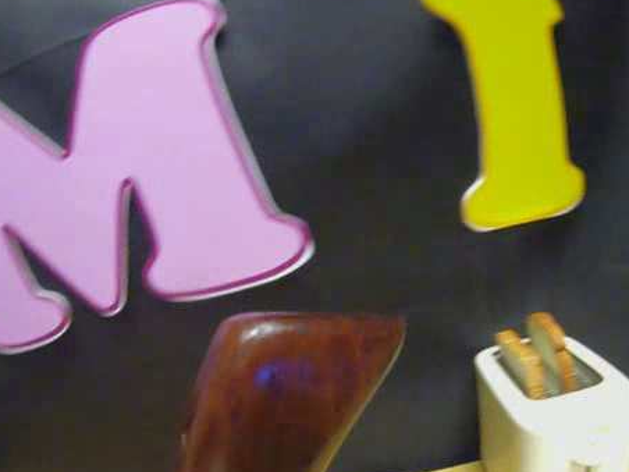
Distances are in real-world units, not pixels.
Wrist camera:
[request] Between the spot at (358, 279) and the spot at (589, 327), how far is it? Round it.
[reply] 31 cm
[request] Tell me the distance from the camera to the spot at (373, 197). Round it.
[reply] 40 cm
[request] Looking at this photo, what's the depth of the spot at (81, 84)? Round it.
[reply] 34 cm
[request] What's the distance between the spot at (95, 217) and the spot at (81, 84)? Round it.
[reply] 14 cm
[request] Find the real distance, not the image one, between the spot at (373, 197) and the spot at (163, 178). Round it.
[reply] 18 cm
